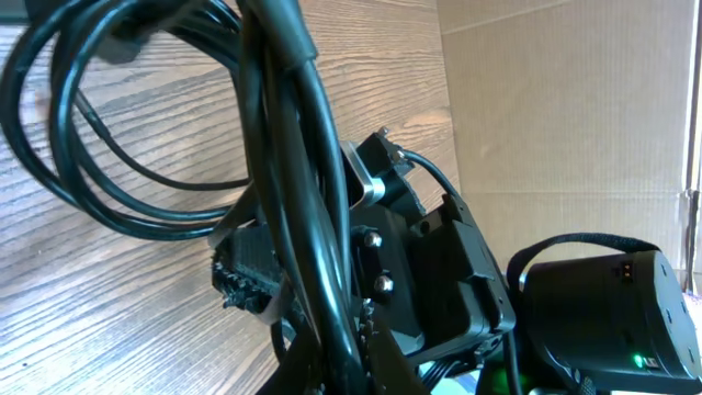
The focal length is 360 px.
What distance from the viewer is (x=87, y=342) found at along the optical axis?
0.252m

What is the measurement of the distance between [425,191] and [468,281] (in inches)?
23.43

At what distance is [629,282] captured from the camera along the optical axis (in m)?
0.163

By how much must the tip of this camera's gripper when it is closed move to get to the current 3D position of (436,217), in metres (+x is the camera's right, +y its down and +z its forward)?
(0.041, -0.024, 0.076)

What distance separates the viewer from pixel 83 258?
252 mm

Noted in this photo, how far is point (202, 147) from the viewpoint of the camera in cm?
32.8

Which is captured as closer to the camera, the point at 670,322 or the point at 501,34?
the point at 670,322

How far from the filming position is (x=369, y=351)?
68 millimetres

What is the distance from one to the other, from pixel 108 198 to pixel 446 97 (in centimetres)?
74.3

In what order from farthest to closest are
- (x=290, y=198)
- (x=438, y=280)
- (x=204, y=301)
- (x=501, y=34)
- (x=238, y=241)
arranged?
(x=501, y=34) > (x=204, y=301) > (x=438, y=280) > (x=238, y=241) > (x=290, y=198)

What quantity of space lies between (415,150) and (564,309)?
1.765 ft

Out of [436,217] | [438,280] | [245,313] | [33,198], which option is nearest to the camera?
[438,280]

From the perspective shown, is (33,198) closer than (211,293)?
Yes

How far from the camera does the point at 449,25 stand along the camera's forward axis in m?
0.797

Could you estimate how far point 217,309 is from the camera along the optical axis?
0.340 m

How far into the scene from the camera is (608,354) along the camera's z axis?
171mm

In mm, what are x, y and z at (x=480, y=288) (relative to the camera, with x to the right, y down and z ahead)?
(53, 37, 146)

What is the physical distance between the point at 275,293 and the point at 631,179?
835mm

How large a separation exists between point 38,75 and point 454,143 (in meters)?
0.794

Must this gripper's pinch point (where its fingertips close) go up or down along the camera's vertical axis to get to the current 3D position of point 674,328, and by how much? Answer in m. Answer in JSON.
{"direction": "down", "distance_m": 0.025}

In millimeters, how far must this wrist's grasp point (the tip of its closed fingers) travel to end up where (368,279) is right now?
53

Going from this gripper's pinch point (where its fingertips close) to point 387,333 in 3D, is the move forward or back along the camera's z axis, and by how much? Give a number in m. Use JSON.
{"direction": "back", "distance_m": 0.020}

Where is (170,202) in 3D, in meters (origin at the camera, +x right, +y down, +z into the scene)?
(-0.155, 0.004, 0.303)

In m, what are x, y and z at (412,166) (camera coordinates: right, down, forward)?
(0.040, -0.021, 0.232)

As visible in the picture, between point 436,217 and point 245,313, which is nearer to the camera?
point 436,217

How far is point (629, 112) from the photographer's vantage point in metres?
0.676

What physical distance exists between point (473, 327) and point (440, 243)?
0.128 feet
